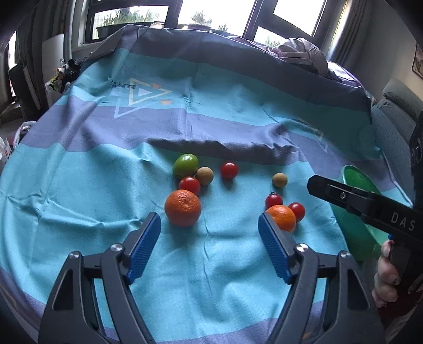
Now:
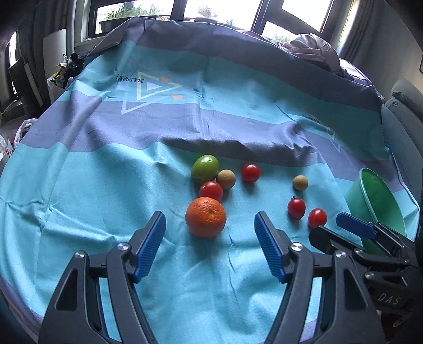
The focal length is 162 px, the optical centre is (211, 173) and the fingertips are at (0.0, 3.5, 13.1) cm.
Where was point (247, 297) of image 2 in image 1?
[221, 285]
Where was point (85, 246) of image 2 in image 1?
[77, 232]
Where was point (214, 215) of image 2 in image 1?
[188, 205]
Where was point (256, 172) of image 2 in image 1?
[234, 169]
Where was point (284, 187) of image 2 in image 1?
[263, 184]
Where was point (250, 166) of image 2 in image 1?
[228, 164]
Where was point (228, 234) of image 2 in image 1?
[204, 225]
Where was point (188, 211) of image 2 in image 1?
[166, 201]
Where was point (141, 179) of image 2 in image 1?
[127, 173]
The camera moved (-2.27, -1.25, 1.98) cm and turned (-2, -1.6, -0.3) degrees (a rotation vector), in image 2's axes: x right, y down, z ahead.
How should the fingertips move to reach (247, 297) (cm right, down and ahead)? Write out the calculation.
In image 1: (221, 285)
Lens distortion: too large to triangulate
Estimated depth ≈ 12.5 cm
Right of the camera ≈ 3.6 cm
Down from the camera ≈ 12.4 cm
From the fingertips = (right, down, depth) - fingertips = (3.6, 12.4, 12.5) - (0.0, 3.5, 13.1) = (3.6, 8.9, -0.6) cm
Between the fingers? no
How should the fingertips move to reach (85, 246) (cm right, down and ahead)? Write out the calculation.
In image 1: (77, 232)
Lens distortion: too large to triangulate
Estimated depth ≈ 11.8 cm
Right of the camera ≈ -13.3 cm
Down from the camera ≈ 7.6 cm
From the fingertips = (right, down, depth) - fingertips = (-13.3, 7.6, 11.8) - (0.0, 3.5, 13.1) = (-13.3, 4.1, -1.3) cm
Between the fingers? no
